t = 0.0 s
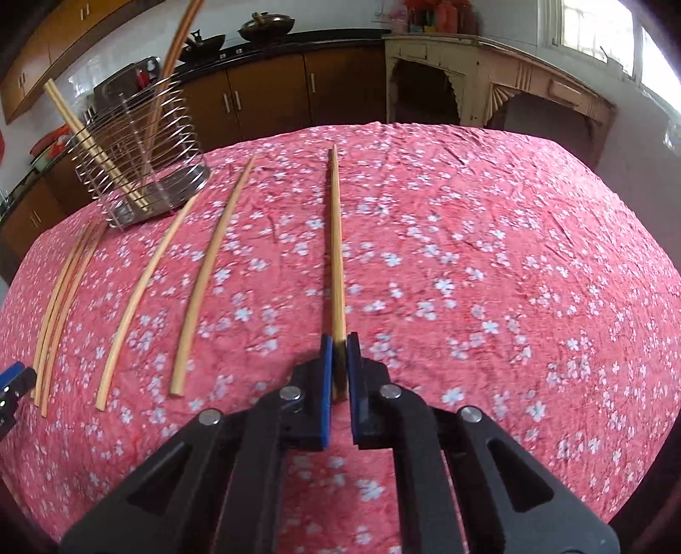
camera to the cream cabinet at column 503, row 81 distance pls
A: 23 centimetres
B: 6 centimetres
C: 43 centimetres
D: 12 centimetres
C
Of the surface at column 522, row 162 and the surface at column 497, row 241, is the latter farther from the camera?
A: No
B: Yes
A
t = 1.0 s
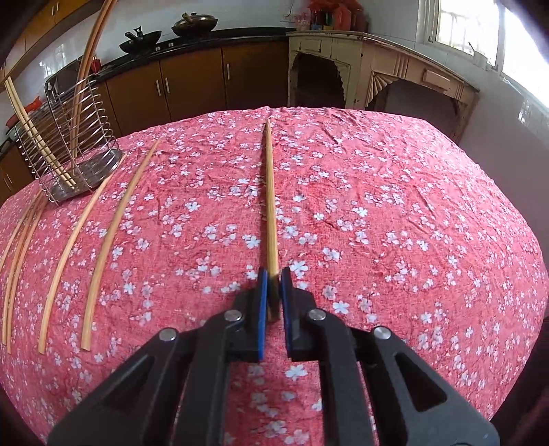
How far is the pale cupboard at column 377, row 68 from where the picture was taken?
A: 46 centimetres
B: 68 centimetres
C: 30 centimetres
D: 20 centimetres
A
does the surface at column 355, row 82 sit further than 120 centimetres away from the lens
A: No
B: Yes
A
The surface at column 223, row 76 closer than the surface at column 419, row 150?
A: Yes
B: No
B
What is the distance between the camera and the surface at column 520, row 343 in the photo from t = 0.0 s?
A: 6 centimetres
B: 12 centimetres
B
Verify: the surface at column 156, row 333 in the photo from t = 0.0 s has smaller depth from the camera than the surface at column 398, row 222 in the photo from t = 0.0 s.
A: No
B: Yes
B
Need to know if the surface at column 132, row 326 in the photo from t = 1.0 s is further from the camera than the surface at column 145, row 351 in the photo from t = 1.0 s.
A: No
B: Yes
B
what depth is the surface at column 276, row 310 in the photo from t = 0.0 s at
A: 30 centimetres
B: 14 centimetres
B
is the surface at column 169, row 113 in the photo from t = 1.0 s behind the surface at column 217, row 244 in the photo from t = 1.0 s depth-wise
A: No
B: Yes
B
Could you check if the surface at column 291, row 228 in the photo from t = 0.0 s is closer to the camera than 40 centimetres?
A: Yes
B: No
A
